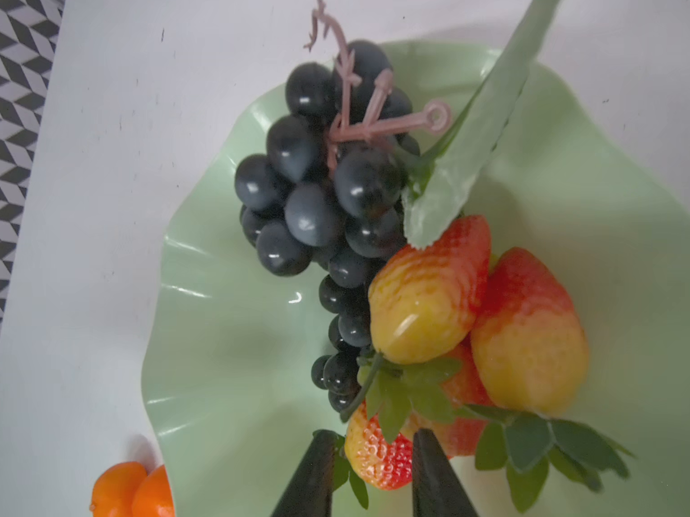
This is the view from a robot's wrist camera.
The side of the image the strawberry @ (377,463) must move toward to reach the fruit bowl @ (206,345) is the left.
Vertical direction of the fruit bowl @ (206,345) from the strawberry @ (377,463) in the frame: up
